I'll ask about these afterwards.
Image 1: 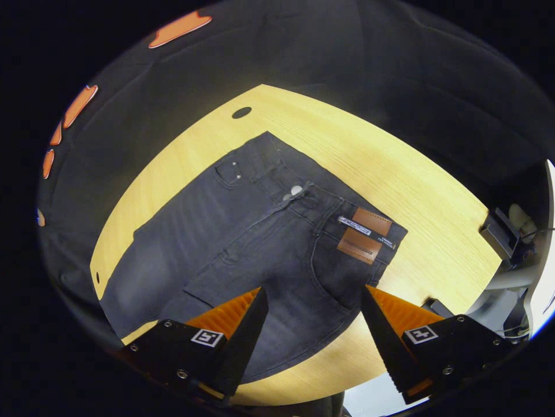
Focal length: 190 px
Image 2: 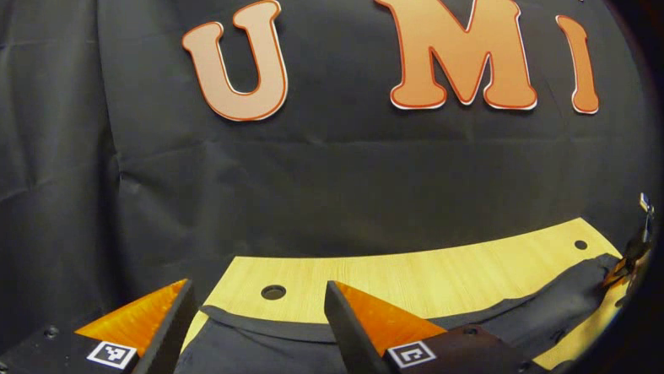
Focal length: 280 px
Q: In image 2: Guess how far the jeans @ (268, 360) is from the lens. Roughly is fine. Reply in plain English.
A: The distance from the camera to the jeans @ (268, 360) comes out to 28 centimeters.
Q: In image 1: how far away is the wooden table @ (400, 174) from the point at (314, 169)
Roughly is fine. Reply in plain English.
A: The vector from the point at (314, 169) to the wooden table @ (400, 174) has a length of 13 centimeters.
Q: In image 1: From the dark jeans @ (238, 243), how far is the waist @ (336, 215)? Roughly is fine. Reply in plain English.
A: The actual distance between the dark jeans @ (238, 243) and the waist @ (336, 215) is close to 14 centimeters.
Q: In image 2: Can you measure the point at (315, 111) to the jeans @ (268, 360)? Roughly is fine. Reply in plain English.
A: The 3D distance between the point at (315, 111) and the jeans @ (268, 360) comes to 46 centimeters.
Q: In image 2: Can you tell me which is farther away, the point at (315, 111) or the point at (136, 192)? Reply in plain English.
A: Given the point at (315, 111) and the point at (136, 192), the farther one from the lens is the point at (136, 192).
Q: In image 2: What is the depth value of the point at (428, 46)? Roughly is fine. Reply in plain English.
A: Measured from the camera, the point at (428, 46) is 39 centimeters away.
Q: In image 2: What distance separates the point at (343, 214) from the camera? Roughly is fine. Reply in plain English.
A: The depth of the point at (343, 214) is 55 centimeters.
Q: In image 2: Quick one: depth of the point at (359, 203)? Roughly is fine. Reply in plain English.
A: As far as I can tell, the point at (359, 203) is 53 centimeters from the camera.
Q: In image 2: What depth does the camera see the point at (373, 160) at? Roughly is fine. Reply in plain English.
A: Measured from the camera, the point at (373, 160) is 50 centimeters away.
